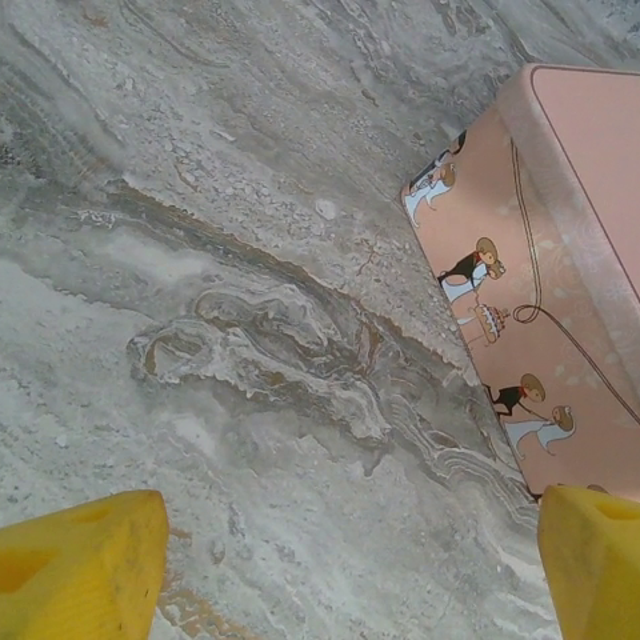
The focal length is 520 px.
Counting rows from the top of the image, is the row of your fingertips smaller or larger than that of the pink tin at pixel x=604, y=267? larger
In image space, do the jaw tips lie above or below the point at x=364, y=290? below
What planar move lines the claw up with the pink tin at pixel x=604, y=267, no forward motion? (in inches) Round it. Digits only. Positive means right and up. 4, 0
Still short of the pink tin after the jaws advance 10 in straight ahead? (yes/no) no
